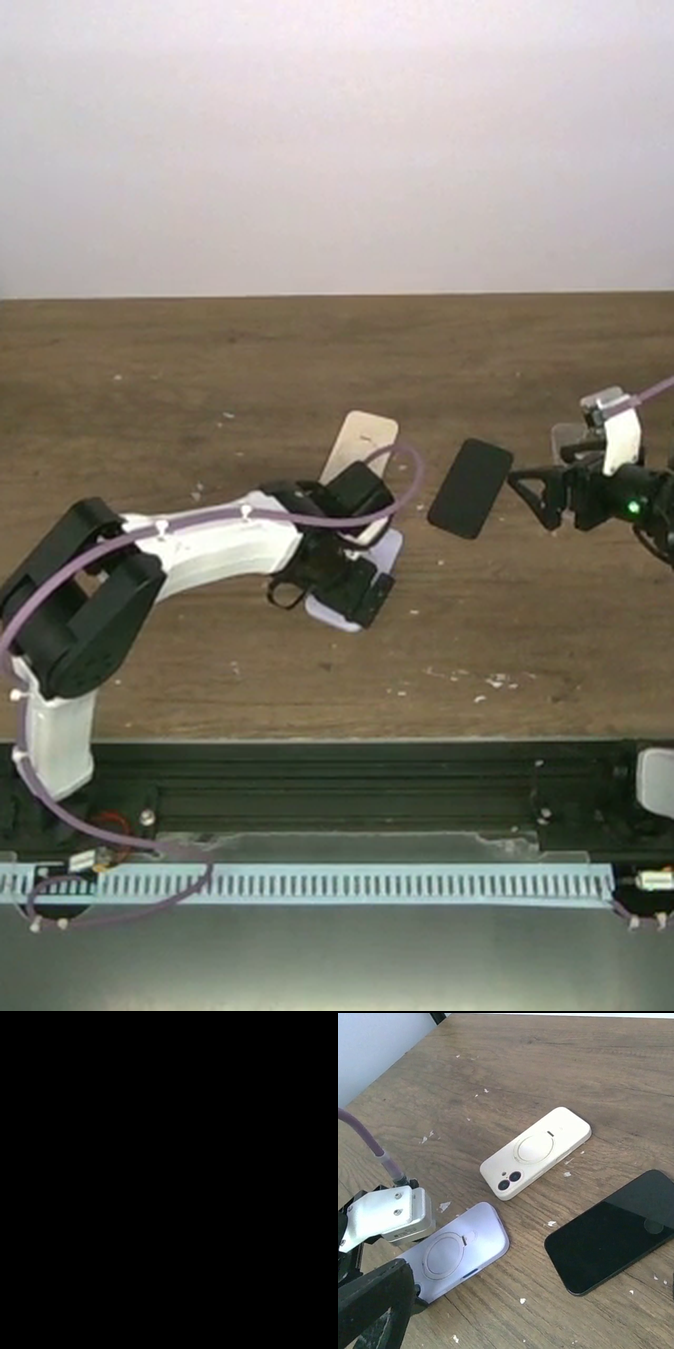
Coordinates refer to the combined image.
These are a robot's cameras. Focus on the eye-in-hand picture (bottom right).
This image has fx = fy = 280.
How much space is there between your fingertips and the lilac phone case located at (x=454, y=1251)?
256 mm.
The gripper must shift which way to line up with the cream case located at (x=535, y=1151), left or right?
Left.
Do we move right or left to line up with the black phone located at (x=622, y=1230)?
Right.
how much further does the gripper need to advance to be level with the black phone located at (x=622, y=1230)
159 mm.
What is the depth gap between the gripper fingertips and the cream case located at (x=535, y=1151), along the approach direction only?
278 mm.
